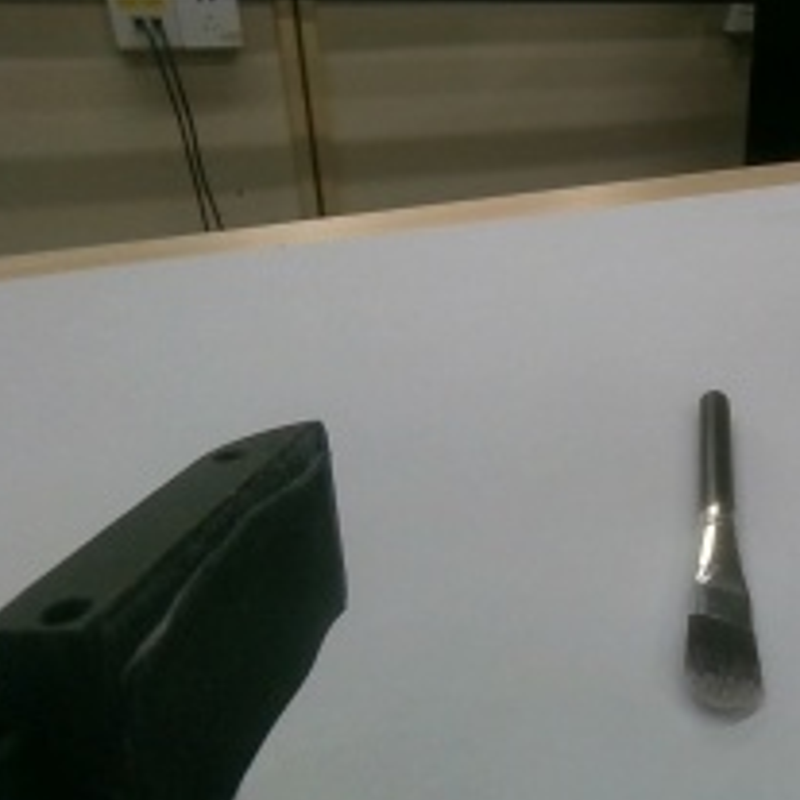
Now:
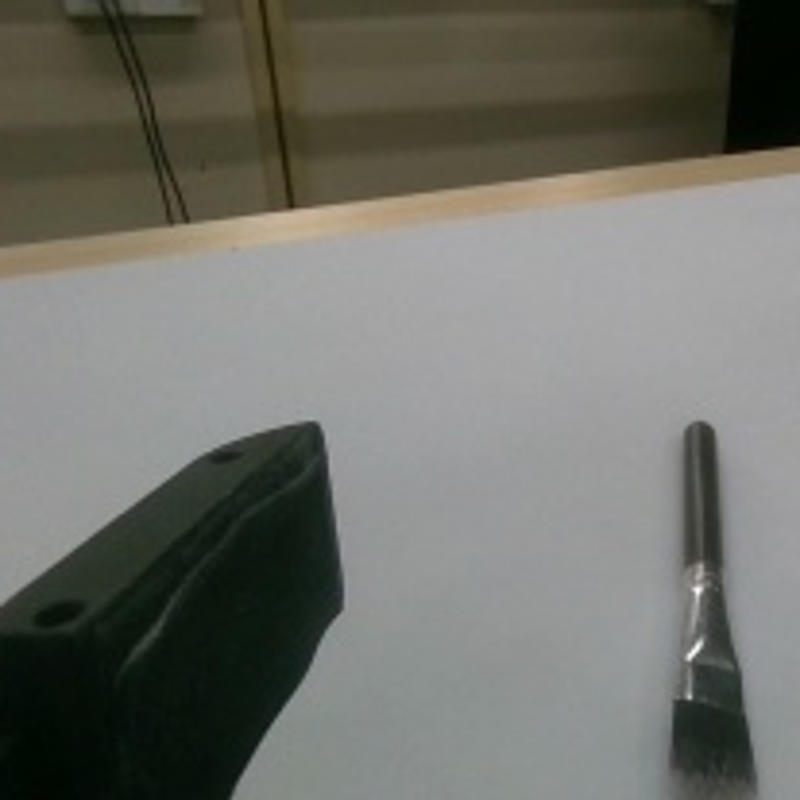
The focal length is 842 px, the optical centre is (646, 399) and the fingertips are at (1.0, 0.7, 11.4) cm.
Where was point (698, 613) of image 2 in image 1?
[711, 547]
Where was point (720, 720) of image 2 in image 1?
[730, 634]
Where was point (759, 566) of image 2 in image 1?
[769, 518]
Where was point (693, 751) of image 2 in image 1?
[705, 656]
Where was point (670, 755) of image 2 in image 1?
[683, 662]
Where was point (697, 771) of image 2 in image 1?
[708, 672]
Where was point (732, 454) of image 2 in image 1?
[744, 423]
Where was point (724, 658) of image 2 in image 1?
[735, 584]
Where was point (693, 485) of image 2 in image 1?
[707, 443]
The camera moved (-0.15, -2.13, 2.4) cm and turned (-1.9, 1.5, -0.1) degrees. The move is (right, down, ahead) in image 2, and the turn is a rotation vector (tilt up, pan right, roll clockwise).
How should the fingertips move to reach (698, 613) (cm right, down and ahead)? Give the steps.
Same point in image 1: (711, 547)
Lens distortion: small
Without the rotation = (711, 547) rotated by (1.9, -1.5, 0.1) degrees = (688, 518)
Disparity in y = 518 − 613 = -95 px
Pixels from centre = 518 − 399 = 119 px
Depth = (focal length × move down − pixels from centre × move ahead) / disparity = (842 × (-2.13) − 119 × 2.4) / (-95) = (-1793.46 − 285.6) / (-95) = -2079.06 / (-95) = 21.9 cm
Right of the camera = (x − centre x) × depth / focal length = (698 − 646) × 21.9 / 842 = 1.4 cm
Down from the camera = (y − centre y) × depth / focal length = (613 − 399) × 21.9 / 842 = 5.6 cm
Offset = (right, down, depth) − fingertips = (1.4, 5.6, 21.9) − (1.0, 0.7, 11.4) = (0.4, 4.9, 10.5) cm
Between the fingers? no
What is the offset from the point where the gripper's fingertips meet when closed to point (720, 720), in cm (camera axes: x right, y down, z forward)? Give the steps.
Same point in image 1: (730, 634)
Lens distortion: small
Without the rotation = (730, 634) rotated by (1.9, -1.5, 0.1) degrees = (707, 604)
Disparity in y = 604 − 720 = -116 px
Pixels from centre = 604 − 399 = 205 px
Depth = (focal length × move down − pixels from centre × move ahead) / disparity = (842 × (-2.13) − 205 × 2.4) / (-116) = (-1793.46 − 492) / (-116) = -2285.46 / (-116) = 19.7 cm
Right of the camera = (x − centre x) × depth / focal length = (720 − 646) × 19.7 / 842 = 1.7 cm
Down from the camera = (y − centre y) × depth / focal length = (720 − 399) × 19.7 / 842 = 7.5 cm
Offset = (right, down, depth) − fingertips = (1.7, 7.5, 19.7) − (1.0, 0.7, 11.4) = (0.7, 6.8, 8.3) cm
Between the fingers? no
